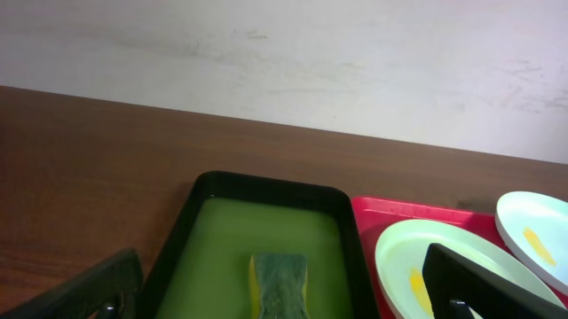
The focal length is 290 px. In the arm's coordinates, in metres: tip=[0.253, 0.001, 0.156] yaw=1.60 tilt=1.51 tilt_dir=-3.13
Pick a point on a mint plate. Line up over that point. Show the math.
Mint plate: at (404, 257)
Going straight down, the gripper lands: below the picture
Error right in the picture ~ 0.168 m
Error up in the picture ~ 0.166 m
Picture right, in the arm's axes = (cos(yaw), sin(yaw)) = (cos(1.60), sin(1.60)) = (-0.029, 1.000)
Picture up, in the arm's axes = (-sin(yaw), cos(yaw)) = (-1.000, -0.029)
Move = error right * picture right + error up * picture up = 0.168 * (-0.029, 1.000) + 0.166 * (-1.000, -0.029) = (-0.171, 0.163) m
Goal = tip + move = (0.253, 0.001) + (-0.171, 0.163) = (0.082, 0.164) m
Distance to move = sqrt((-0.171)**2 + 0.163**2) = 0.236 m
Lined up to begin with (within 0.02 m)? 0.236 >= 0.02, so no
